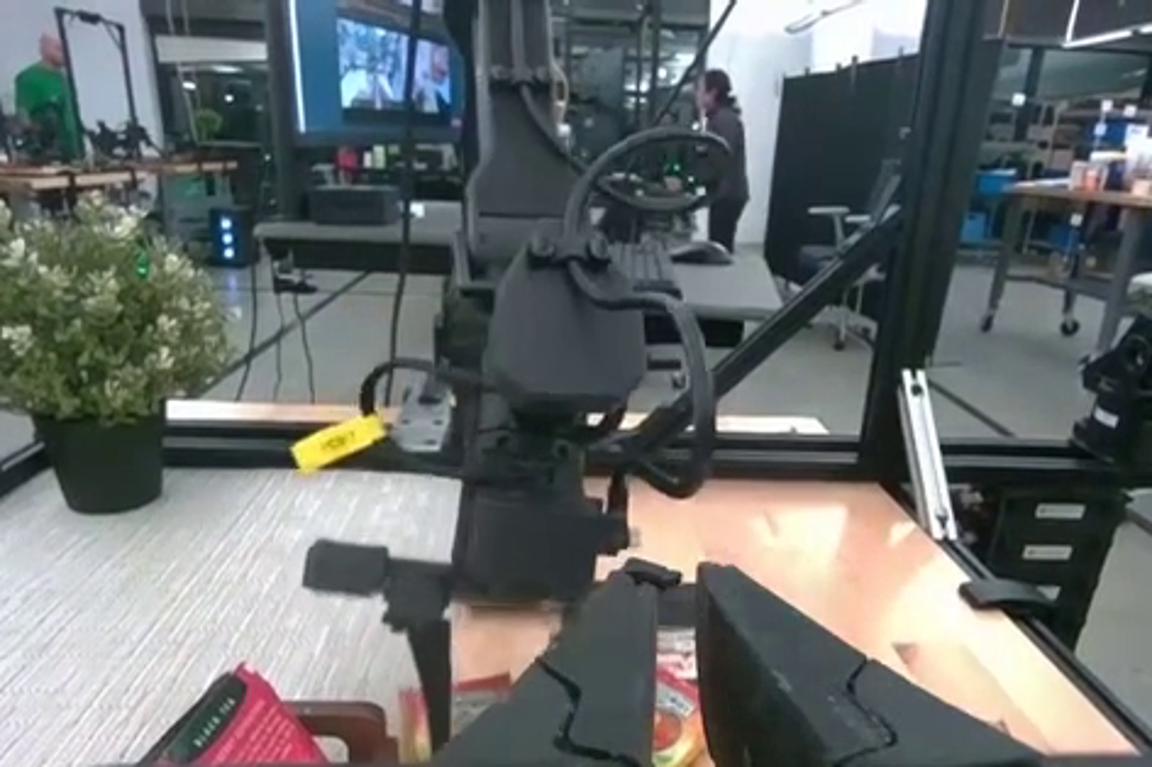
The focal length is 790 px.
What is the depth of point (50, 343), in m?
0.495
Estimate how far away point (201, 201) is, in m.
4.869
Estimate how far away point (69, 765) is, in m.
0.351
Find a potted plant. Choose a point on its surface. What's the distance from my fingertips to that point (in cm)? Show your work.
Where the fingertips would meet: at (667, 585), depth ≈ 11.0 cm
Potted plant: at (76, 333), depth ≈ 49.7 cm
Forward = object depth - fingertip depth = 49.7 - 11.0 = 38.7 cm
Right of the fingertips ≈ -33.9 cm
Down from the fingertips ≈ -9.1 cm
Distance = √(forward² + right² + down²) = √(38.7² + (-33.9)² + (-9.1)²) = 52.2 cm
